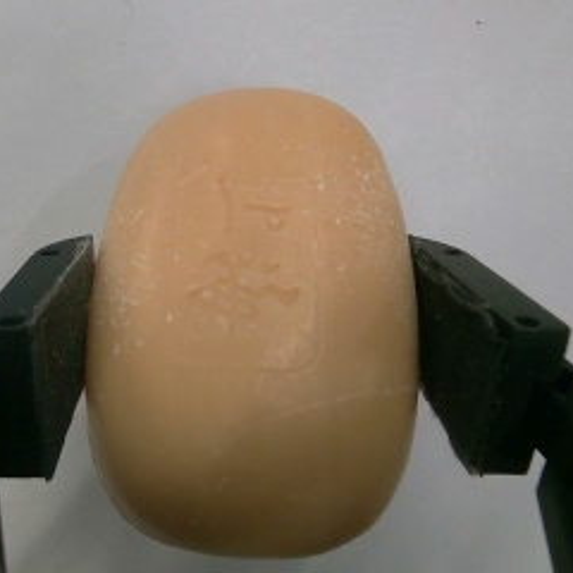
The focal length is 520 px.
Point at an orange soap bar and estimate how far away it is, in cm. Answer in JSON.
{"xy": [251, 361], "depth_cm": 7.6}
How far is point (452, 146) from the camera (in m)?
0.148
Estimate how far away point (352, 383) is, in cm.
7.7
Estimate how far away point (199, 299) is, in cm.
8.0
